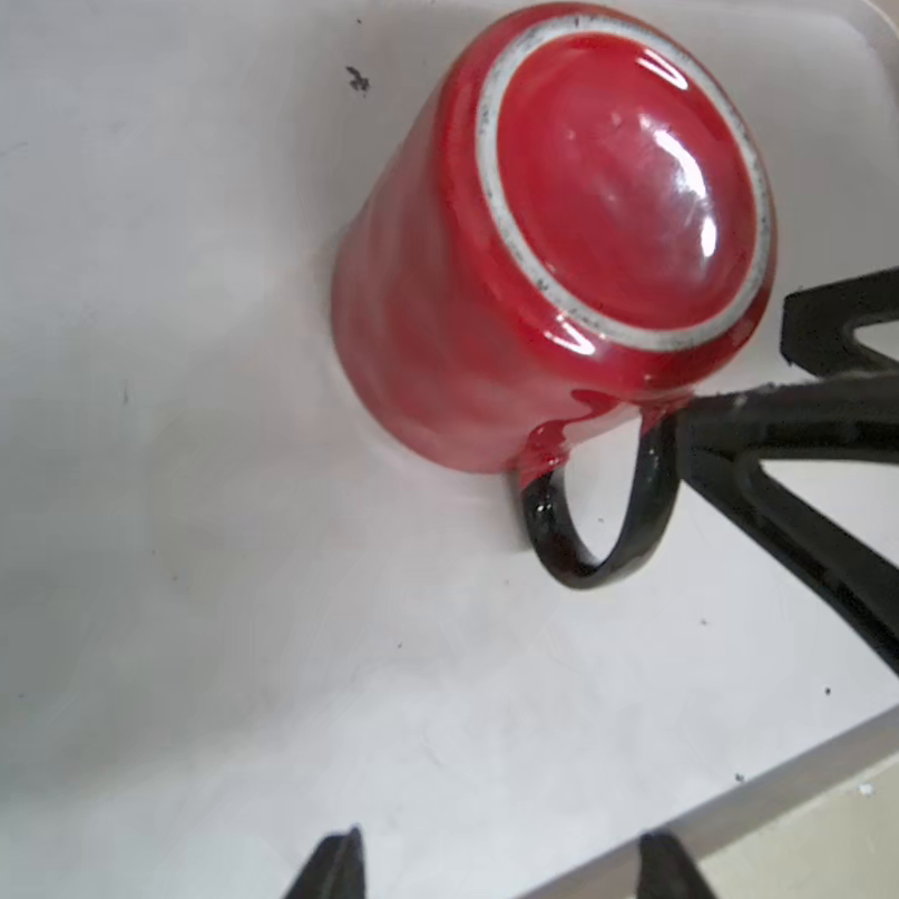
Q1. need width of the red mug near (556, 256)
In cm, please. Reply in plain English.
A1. The red mug near (556, 256) is roughly 7.6 cm across.

